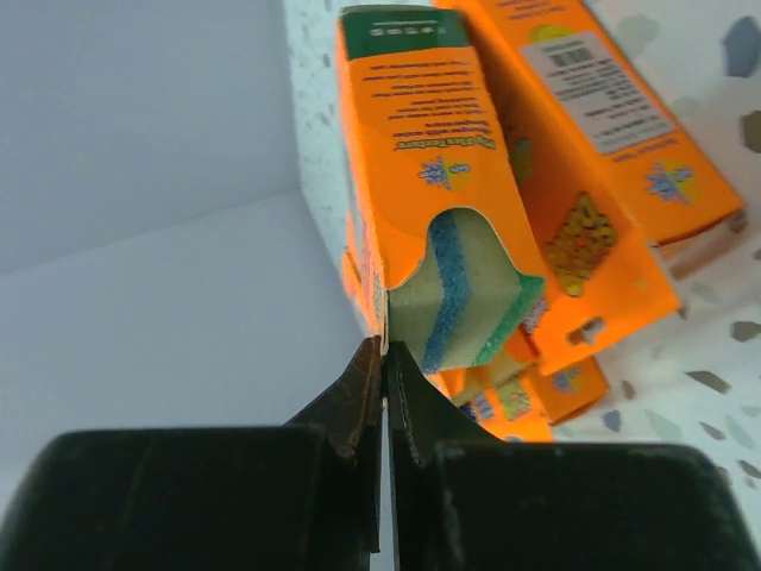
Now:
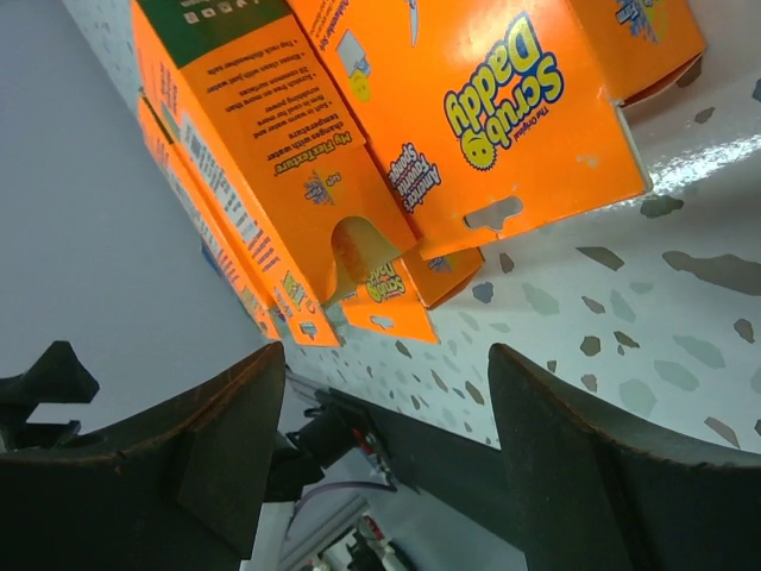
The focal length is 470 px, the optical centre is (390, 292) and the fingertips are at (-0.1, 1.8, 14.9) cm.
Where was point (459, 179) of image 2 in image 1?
[561, 305]
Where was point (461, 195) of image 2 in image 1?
[563, 318]
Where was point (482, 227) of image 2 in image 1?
[581, 343]
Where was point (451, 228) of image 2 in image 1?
[559, 346]
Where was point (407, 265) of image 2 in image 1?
[532, 383]
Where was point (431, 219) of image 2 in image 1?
[545, 338]
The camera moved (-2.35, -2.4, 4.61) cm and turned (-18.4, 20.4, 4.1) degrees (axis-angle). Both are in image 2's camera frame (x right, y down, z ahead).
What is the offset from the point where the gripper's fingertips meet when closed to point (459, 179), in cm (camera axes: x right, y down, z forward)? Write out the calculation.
Match in image 1: (561, 305)
Lens distortion: small
With the camera's turn undone = (561, 305) rotated by (18.4, -20.4, -4.1) degrees = (384, 146)
Disparity in x = 384 − 459 = -75 px
Pixels from centre = 384 − 390 = -6 px
Depth = (focal length × move right − pixels from centre × move ahead) / disparity = (470 × (-2.35) − (-6) × 4.61) / (-75) = (-1104.5 − (-27.66)) / (-75) = -1076.84 / (-75) = 14.4 cm
Right of the camera = (x − centre x) × depth / focal length = (459 − 390) × 14.4 / 470 = 2.1 cm
Down from the camera = (y − centre y) × depth / focal length = (179 − 292) × 14.4 / 470 = -3.5 cm
Offset = (right, down, depth) − fingertips = (2.1, -3.5, 14.4) − (-0.1, 1.8, 14.9) = (2.2, -5.3, -0.5) cm
Would the fingertips close on that exact spot? no
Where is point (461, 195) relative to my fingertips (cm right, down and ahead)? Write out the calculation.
Match in image 1: (563, 318)
Lens distortion: small
With the camera's turn undone = (563, 318) rotated by (18.4, -20.4, -4.1) degrees = (386, 159)
Disparity in x = 386 − 461 = -75 px
Pixels from centre = 386 − 390 = -4 px
Depth = (focal length × move right − pixels from centre × move ahead) / disparity = (470 × (-2.35) − (-4) × 4.61) / (-75) = (-1104.5 − (-18.44)) / (-75) = -1086.06 / (-75) = 14.5 cm
Right of the camera = (x − centre x) × depth / focal length = (461 − 390) × 14.5 / 470 = 2.2 cm
Down from the camera = (y − centre y) × depth / focal length = (195 − 292) × 14.5 / 470 = -3.0 cm
Offset = (right, down, depth) − fingertips = (2.2, -3.0, 14.5) − (-0.1, 1.8, 14.9) = (2.3, -4.8, -0.4) cm
Would the fingertips close on that exact spot? no
